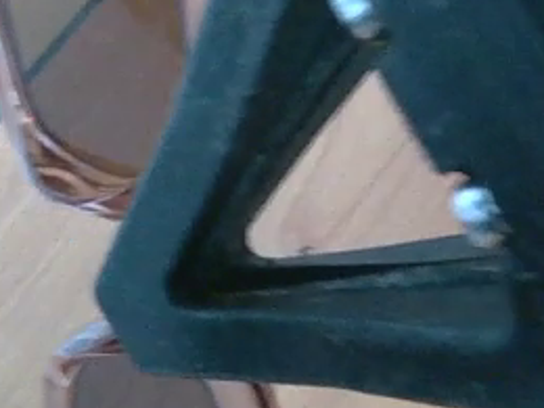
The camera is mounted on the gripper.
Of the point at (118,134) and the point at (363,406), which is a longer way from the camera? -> the point at (363,406)
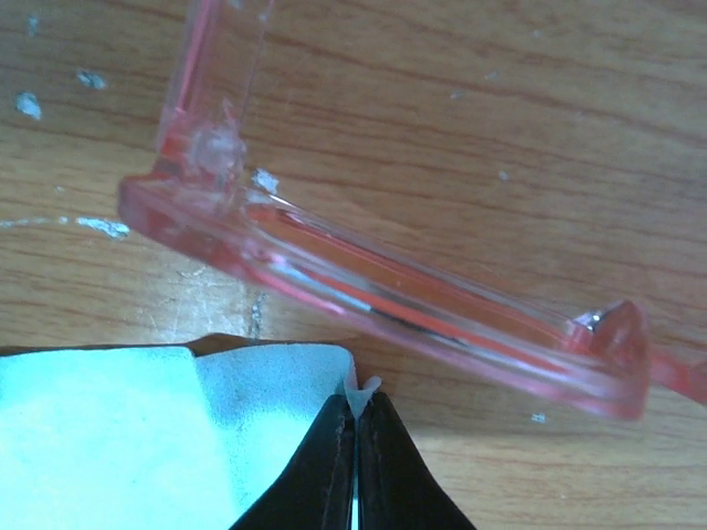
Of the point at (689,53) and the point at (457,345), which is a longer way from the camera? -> the point at (457,345)
